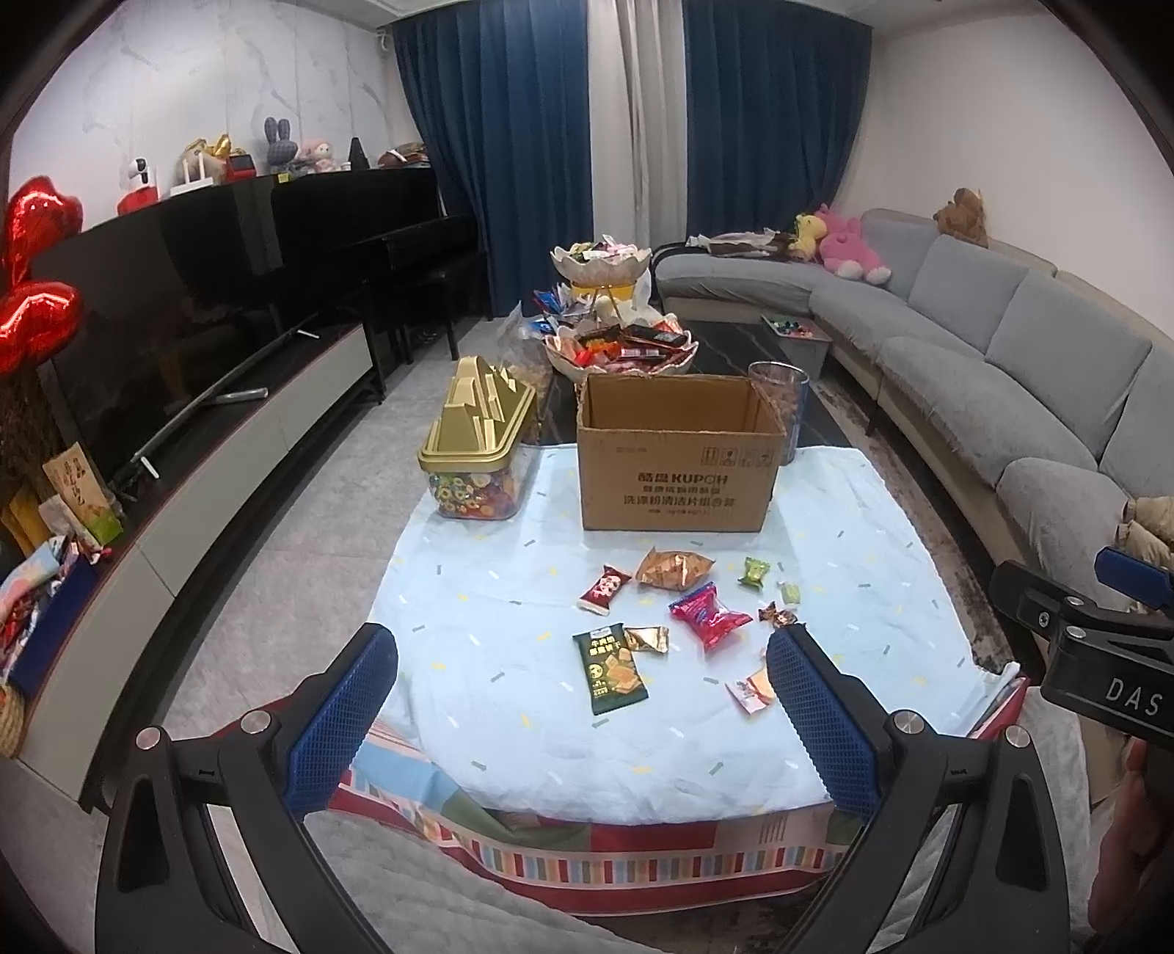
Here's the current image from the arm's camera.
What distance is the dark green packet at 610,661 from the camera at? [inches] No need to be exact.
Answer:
16in
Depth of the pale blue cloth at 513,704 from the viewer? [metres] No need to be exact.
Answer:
0.39m
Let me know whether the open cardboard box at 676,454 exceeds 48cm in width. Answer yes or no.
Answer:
no
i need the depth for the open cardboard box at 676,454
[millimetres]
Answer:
481mm
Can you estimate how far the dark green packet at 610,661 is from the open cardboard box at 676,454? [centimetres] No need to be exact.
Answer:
23cm
